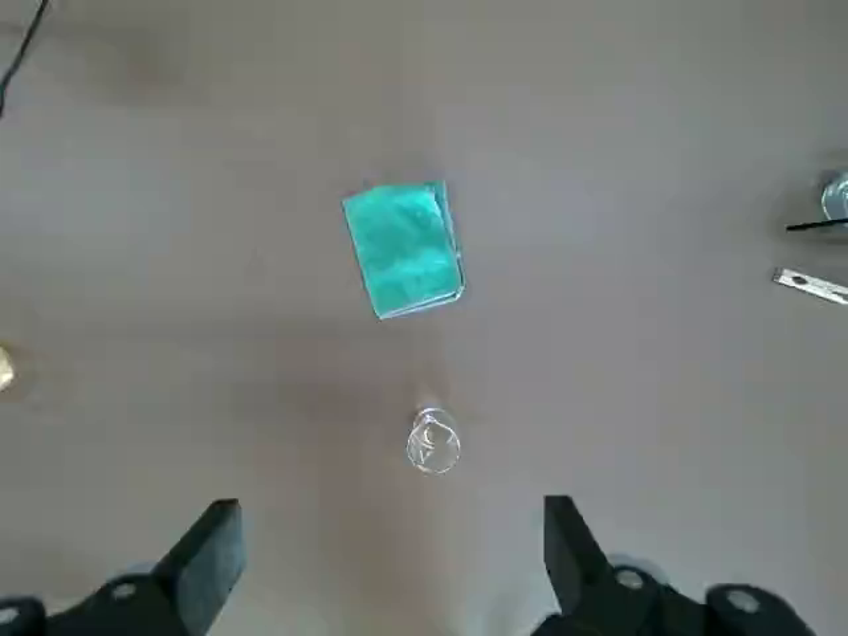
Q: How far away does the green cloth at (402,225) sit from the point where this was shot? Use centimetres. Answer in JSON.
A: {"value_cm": 59.6}
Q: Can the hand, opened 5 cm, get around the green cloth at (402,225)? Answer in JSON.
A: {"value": false}
